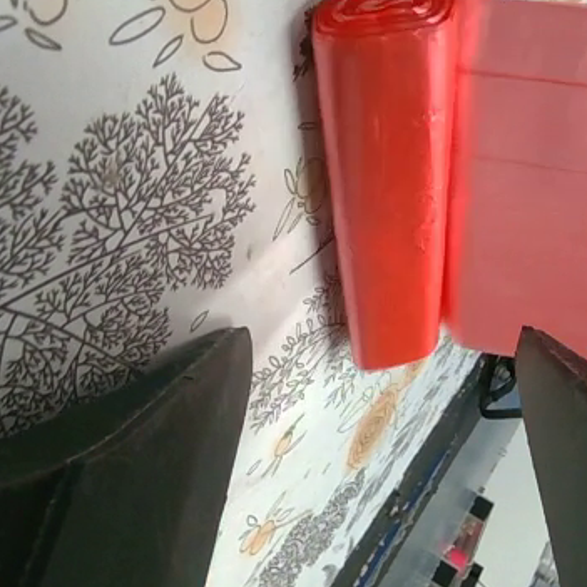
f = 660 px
The distance between the camera and the red stick block at [385, 37] comes out to 121 mm.
